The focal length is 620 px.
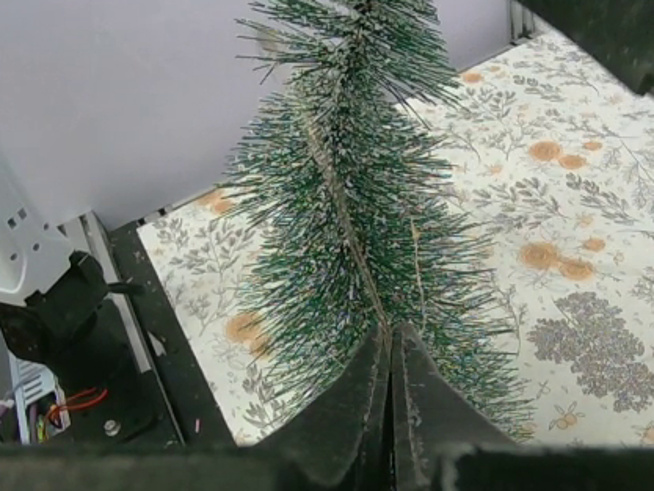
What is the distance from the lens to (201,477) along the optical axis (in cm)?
3.6

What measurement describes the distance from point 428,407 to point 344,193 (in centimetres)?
16.8

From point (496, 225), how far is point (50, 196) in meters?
0.57

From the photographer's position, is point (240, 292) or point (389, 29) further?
point (240, 292)

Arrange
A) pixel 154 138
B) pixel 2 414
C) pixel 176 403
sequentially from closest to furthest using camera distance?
1. pixel 176 403
2. pixel 2 414
3. pixel 154 138

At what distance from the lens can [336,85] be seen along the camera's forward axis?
23.4 centimetres

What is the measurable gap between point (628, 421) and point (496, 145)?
0.40 m

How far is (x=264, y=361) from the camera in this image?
1.928 ft

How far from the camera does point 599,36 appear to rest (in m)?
0.12

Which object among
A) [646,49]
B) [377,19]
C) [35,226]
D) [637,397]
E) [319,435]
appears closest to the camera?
[319,435]

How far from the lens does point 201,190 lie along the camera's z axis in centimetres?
86.3

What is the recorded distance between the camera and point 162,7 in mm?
777

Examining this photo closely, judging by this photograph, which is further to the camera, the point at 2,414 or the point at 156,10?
the point at 156,10

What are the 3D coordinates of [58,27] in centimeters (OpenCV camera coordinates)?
(-30.4, -24.9, 74.3)

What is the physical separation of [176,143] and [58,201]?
0.17 m

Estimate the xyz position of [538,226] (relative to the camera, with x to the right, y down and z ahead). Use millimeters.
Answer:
(222, -20, 624)

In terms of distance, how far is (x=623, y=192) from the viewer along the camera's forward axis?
2.064 ft

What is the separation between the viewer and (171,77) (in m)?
0.82

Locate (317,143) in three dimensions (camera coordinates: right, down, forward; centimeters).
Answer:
(-0.3, -4.0, 24.3)

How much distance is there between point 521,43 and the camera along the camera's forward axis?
0.97 meters

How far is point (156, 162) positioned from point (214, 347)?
356mm

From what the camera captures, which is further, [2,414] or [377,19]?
[2,414]

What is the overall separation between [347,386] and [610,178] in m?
0.64
